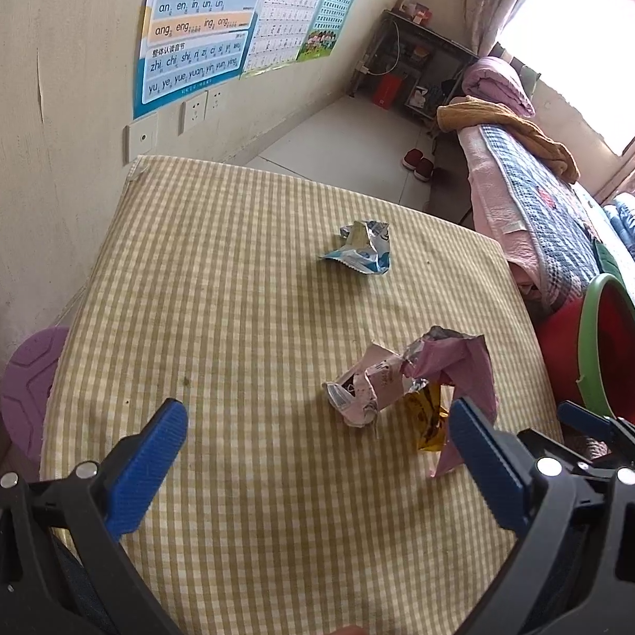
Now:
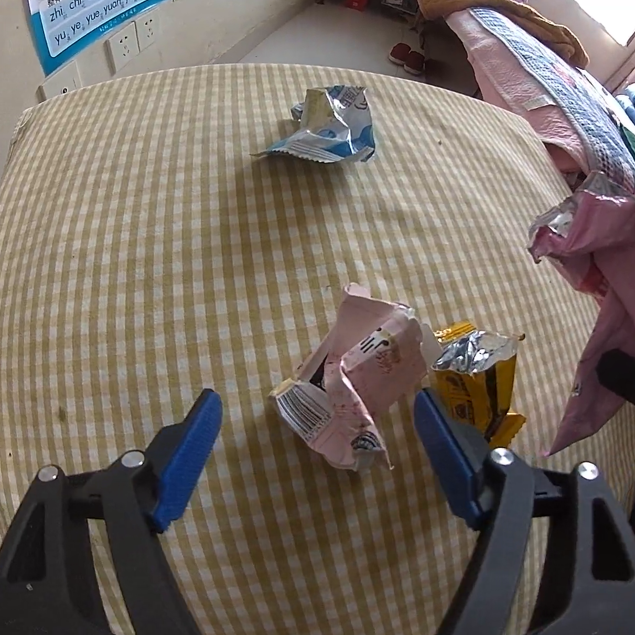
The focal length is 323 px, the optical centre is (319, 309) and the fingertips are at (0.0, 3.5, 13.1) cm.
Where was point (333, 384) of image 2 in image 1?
[359, 381]
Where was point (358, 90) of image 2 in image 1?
[384, 226]
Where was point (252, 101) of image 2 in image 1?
[315, 216]
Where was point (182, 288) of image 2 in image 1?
[275, 325]
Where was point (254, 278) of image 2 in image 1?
[315, 328]
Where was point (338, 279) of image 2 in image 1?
[359, 337]
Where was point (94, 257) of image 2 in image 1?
[218, 293]
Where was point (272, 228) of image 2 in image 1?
[326, 303]
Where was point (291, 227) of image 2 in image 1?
[336, 305]
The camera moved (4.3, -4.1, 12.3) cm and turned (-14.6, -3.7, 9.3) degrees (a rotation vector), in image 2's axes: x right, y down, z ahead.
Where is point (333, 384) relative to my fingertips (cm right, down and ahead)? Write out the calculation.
In image 1: (359, 381)
Lens distortion: small
With the camera's turn undone = (359, 381) rotated by (14.6, 3.7, -9.3) degrees = (384, 289)
Disparity in y = 289 - 384 = -95 px
Pixels from centre = 289 - 309 = -20 px
Depth = (focal length * move down - pixels from centre * move ahead) / disparity = (323 * (-4.1) - (-20) * 12.3) / (-95) = (-1324.3 - (-246)) / (-95) = -1078.3 / (-95) = 11.4 cm
Right of the camera = (x - centre x) * depth / focal length = (333 - 319) * 11.4 / 323 = 0.5 cm
Down from the camera = (y - centre y) * depth / focal length = (384 - 309) * 11.4 / 323 = 2.6 cm
Offset = (right, down, depth) - fingertips = (0.5, 2.6, 11.4) - (0.0, 3.5, 13.1) = (0.5, -0.9, -1.7) cm
If I closed now, would that point be between the fingertips? maybe
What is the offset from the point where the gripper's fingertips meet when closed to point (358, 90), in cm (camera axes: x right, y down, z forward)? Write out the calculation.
In image 1: (384, 226)
Lens distortion: too large to triangulate
Depth ~ 17.8 cm
Right of the camera ~ 2.7 cm
Down from the camera ~ -14.5 cm
Offset = (right, down, depth) - fingertips = (2.7, -14.5, 17.8) - (0.0, 3.5, 13.1) = (2.7, -18.0, 4.7) cm
If I closed now, would that point be between the fingertips? no
